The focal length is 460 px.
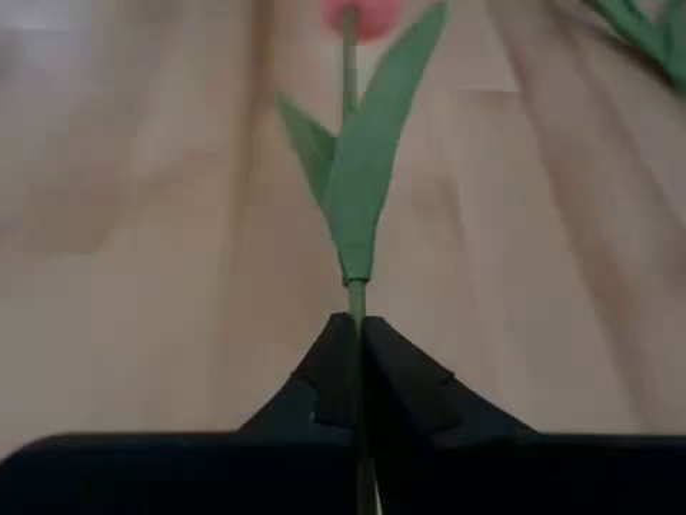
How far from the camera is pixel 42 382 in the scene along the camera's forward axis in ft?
0.448

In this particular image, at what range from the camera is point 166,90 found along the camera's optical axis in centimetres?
21.6

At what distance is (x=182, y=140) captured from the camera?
7.77 inches

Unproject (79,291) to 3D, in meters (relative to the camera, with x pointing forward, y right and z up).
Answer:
(0.155, -0.091, -0.012)

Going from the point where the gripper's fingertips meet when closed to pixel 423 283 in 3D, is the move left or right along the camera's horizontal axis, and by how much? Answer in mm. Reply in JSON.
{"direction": "right", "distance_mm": 23}

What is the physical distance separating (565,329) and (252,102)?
162 mm

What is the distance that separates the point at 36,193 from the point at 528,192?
7.76 inches

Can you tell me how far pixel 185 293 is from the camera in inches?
6.16

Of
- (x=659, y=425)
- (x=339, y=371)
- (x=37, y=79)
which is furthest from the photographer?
(x=37, y=79)

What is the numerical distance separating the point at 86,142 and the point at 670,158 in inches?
10.01

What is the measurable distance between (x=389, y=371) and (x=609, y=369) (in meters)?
0.106

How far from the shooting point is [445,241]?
0.175 m

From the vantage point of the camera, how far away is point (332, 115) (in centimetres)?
21.1

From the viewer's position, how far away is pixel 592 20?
267mm

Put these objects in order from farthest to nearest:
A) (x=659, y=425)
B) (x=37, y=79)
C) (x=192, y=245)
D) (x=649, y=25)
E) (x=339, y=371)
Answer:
(x=649, y=25)
(x=37, y=79)
(x=192, y=245)
(x=659, y=425)
(x=339, y=371)

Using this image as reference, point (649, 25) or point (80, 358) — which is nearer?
point (80, 358)

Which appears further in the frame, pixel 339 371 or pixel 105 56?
pixel 105 56

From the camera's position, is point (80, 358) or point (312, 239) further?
point (312, 239)

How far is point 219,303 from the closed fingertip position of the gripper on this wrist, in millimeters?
66

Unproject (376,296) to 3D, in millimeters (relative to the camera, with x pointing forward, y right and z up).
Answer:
(159, 11, -14)

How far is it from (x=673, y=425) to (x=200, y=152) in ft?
0.633

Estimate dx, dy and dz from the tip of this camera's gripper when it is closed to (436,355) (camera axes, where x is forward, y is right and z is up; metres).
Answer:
(0.039, 0.024, -0.011)

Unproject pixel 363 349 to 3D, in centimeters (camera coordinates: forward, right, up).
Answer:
(8.9, 0.4, -1.8)

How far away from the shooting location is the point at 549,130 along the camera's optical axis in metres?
0.212

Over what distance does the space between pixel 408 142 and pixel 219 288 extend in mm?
103

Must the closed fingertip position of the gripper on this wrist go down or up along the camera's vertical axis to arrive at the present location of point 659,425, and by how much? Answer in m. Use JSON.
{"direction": "down", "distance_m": 0.030}

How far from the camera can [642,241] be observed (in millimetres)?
179
